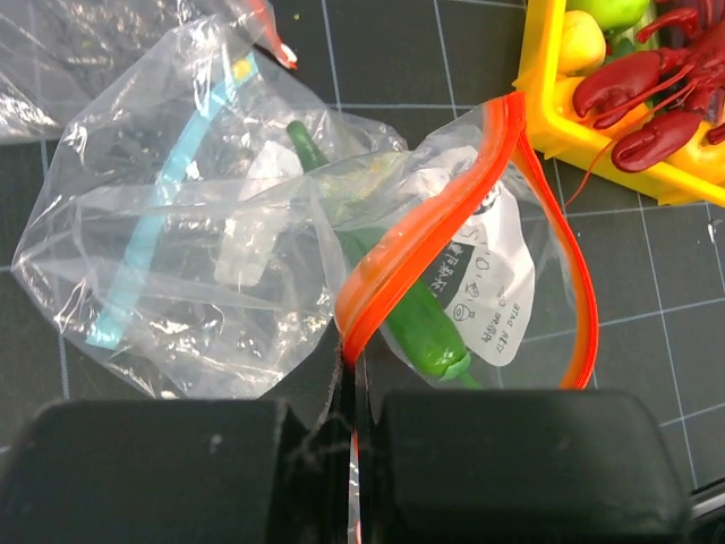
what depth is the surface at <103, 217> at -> 27.6 centimetres
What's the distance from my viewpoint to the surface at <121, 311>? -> 27.7 centimetres
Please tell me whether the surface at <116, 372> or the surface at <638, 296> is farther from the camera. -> the surface at <638, 296>
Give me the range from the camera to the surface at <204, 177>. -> 28.9 centimetres
